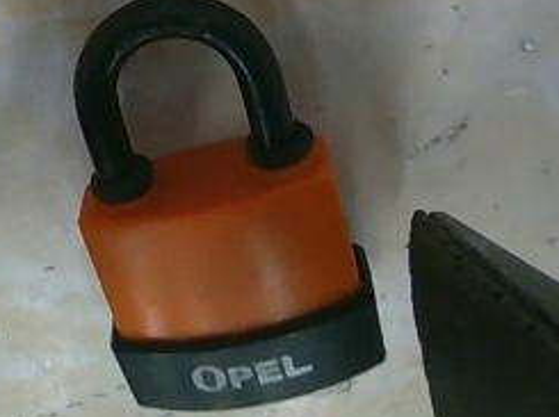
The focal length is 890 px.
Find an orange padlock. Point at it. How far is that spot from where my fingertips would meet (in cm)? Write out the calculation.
Where the fingertips would meet: at (174, 237), depth ≈ 14.9 cm
Orange padlock: at (227, 258), depth ≈ 14.0 cm
Ahead = object depth - fingertip depth = 14.0 - 14.9 = -0.9 cm
Right of the fingertips ≈ 0.8 cm
Down from the fingertips ≈ 0.2 cm
Total distance = √(ahead² + right² + down²) = √((-0.9)² + 0.8² + 0.2²) = 1.2 cm
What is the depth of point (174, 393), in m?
0.154
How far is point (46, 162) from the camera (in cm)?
15.6
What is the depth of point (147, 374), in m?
0.154
